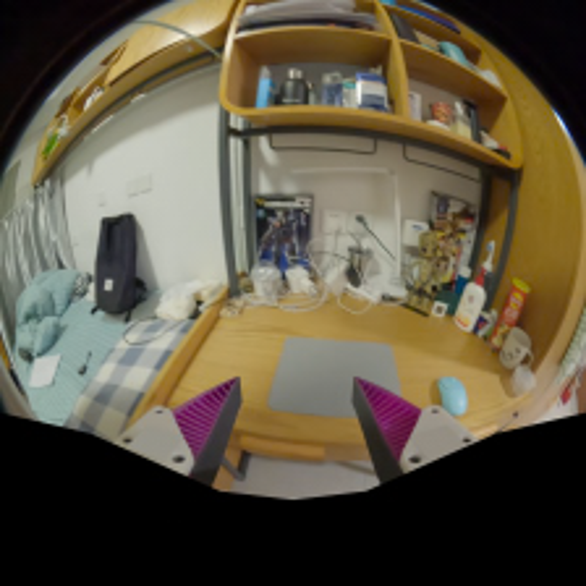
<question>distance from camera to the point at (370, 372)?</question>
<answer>Maybe 45.8 cm.</answer>
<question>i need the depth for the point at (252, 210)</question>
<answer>Maybe 72.1 cm.</answer>
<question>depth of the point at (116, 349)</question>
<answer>The depth is 55.6 cm.</answer>
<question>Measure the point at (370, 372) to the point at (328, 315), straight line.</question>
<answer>Looks like 22.9 cm.</answer>
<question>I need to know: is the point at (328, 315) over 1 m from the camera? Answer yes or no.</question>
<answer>No</answer>
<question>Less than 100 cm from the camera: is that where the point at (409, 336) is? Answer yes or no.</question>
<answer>Yes</answer>
